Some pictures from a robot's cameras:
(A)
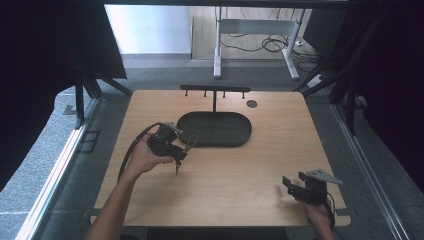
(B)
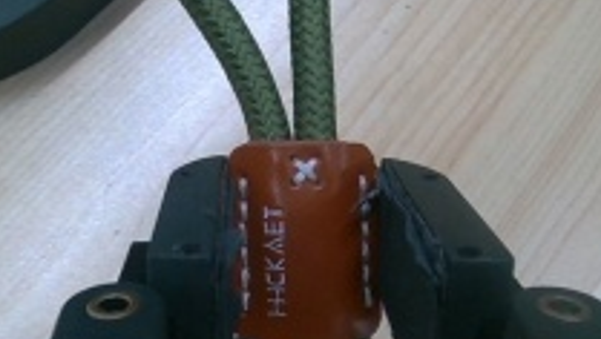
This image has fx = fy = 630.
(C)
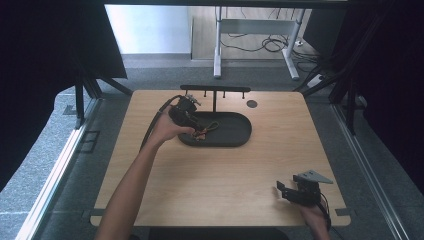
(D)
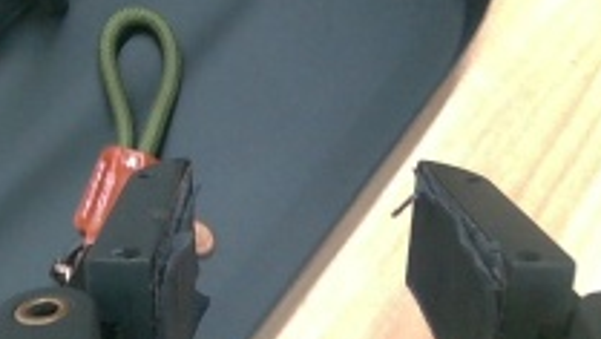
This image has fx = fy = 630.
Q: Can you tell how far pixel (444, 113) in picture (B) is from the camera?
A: around 23.2 centimeters
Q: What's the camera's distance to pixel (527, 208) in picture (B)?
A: around 22.9 centimeters
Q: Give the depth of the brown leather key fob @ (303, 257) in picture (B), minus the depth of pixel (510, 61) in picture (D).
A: -17.3 centimeters
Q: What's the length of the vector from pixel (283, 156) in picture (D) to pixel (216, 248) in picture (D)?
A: around 4.5 centimeters
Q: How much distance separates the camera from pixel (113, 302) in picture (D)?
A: around 7.6 centimeters
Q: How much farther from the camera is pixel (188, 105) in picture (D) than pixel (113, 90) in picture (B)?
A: 3.5 centimeters
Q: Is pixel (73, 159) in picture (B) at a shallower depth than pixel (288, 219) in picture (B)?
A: nope
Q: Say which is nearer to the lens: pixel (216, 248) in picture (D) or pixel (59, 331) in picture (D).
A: pixel (59, 331) in picture (D)
